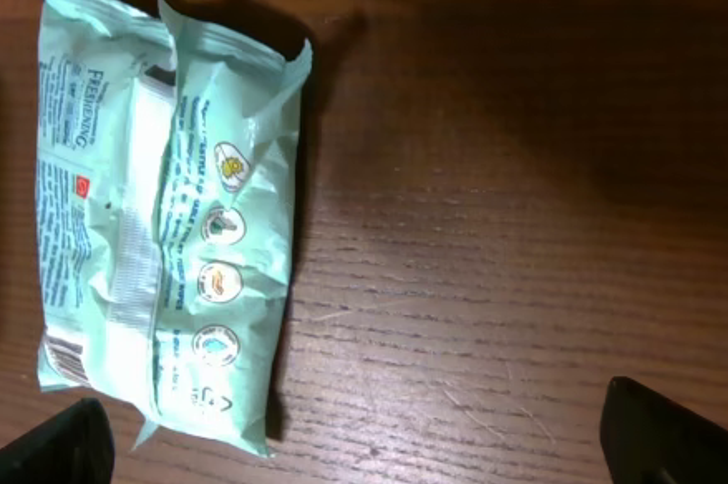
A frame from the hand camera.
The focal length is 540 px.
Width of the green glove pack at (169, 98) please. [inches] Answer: Approximately 2.7 in.
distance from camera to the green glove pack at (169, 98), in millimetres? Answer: The camera is 131 mm from the green glove pack at (169, 98).
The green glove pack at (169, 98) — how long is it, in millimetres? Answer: It measures roughly 109 mm.
